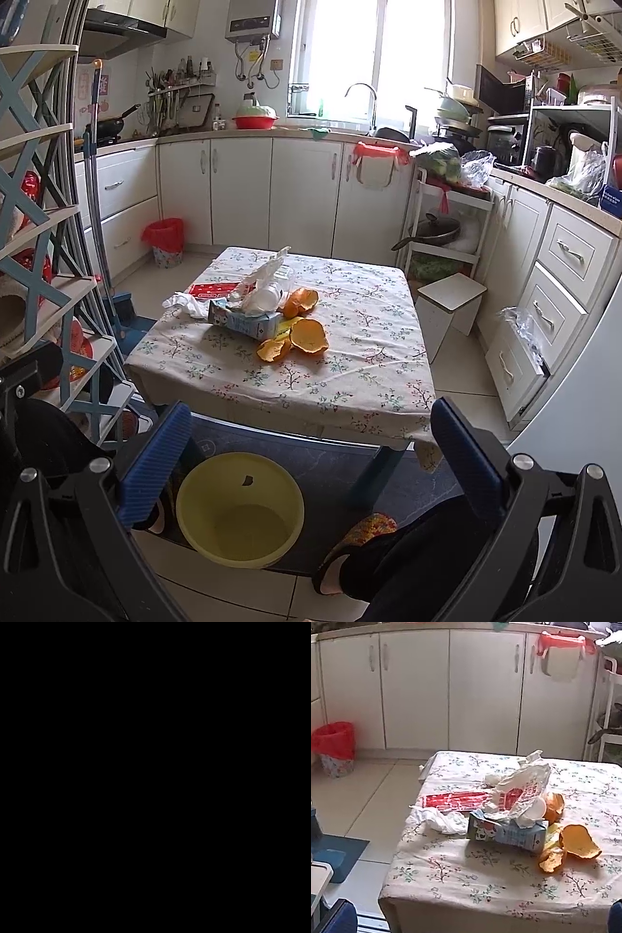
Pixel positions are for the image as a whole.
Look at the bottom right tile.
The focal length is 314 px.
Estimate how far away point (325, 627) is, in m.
1.589
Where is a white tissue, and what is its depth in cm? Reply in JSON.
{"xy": [440, 819], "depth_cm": 52.7}
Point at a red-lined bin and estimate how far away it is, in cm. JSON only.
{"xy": [333, 749], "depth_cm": 146.4}
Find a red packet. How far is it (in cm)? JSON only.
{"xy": [455, 800], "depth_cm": 61.2}
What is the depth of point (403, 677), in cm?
147.4
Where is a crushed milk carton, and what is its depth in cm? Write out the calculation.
Location: (508, 835)
Endpoints: (468, 824), (545, 838)
Size in pixels = √((545 − 468)² + (838 − 824)²) = 78 px
True size ≈ 12.4 cm
Depth = focal length × true size / size in pixels = 314 × 12.4 / 78 = 49.9 cm
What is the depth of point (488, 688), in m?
1.481
